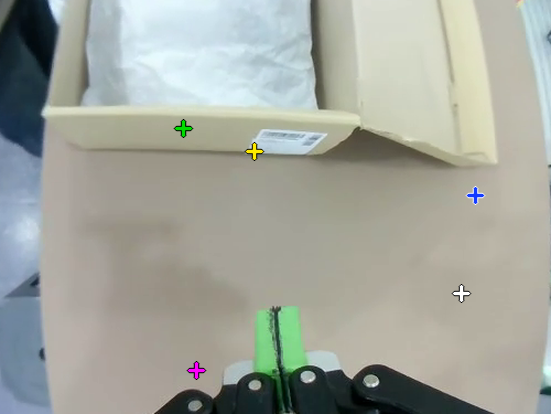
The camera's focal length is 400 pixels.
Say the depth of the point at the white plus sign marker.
about 0.417m
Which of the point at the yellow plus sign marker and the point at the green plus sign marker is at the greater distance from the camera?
the point at the yellow plus sign marker
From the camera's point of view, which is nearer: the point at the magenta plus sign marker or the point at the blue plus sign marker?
the point at the magenta plus sign marker
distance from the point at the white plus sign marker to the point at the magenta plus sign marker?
about 0.298m
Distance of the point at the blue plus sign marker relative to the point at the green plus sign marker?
about 0.338m
